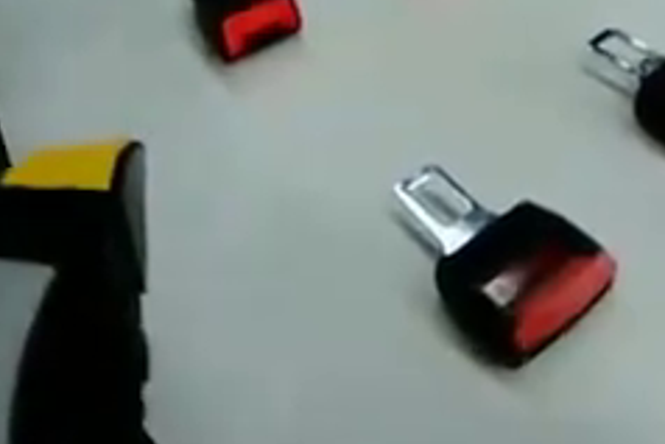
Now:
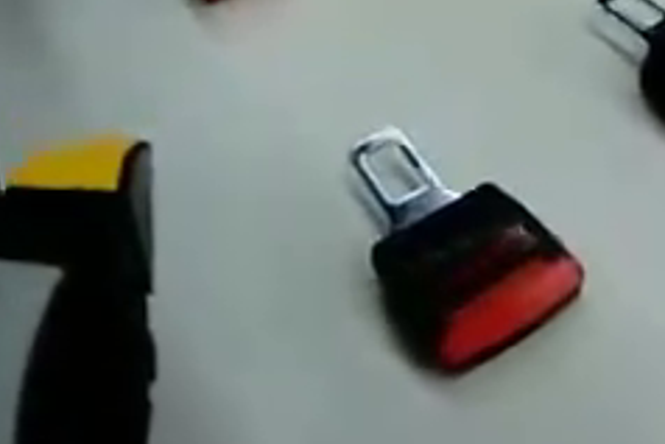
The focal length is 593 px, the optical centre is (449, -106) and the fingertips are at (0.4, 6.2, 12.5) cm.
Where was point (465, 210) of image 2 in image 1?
[511, 225]
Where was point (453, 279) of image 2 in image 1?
[510, 282]
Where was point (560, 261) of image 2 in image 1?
[598, 258]
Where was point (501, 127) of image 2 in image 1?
[519, 156]
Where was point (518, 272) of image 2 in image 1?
[563, 271]
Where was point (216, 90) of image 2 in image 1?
[247, 142]
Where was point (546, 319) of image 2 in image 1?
[587, 311]
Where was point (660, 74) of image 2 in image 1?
[651, 102]
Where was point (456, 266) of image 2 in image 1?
[511, 271]
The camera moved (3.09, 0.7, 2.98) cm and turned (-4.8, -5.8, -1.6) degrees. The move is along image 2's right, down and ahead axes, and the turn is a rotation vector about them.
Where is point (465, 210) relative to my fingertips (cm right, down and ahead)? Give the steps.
In image 1: (511, 225)
Lens distortion: noticeable, but triangulation still works here
With the camera's turn undone = (511, 225) rotated by (4.8, 5.8, 1.6) degrees = (560, 169)
Disparity in x = 560 - 465 = 95 px
Pixels from centre = 560 - 449 = 111 px
Depth = (focal length * move right - pixels from centre * move ahead) / disparity = (593 * 3.09 - 111 * 2.98) / 95 = (1832.37 - 330.78) / 95 = 1501.59 / 95 = 15.8 cm
Right of the camera ≈ 0.5 cm
Down from the camera ≈ 9.4 cm
Offset = (right, down, depth) - fingertips = (0.5, 9.4, 15.8) - (0.4, 6.2, 12.5) = (0.1, 3.2, 3.3) cm
Would closing now pinch that exact spot? no
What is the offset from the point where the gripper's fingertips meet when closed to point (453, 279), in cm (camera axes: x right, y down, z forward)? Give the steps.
In image 1: (510, 282)
Lens distortion: too large to triangulate
Estimated depth ≈ 13.1 cm
Right of the camera ≈ 0.1 cm
Down from the camera ≈ 10.0 cm
Offset = (right, down, depth) - fingertips = (0.1, 10.0, 13.1) - (0.4, 6.2, 12.5) = (-0.3, 3.8, 0.6) cm
Would closing now pinch that exact spot? no
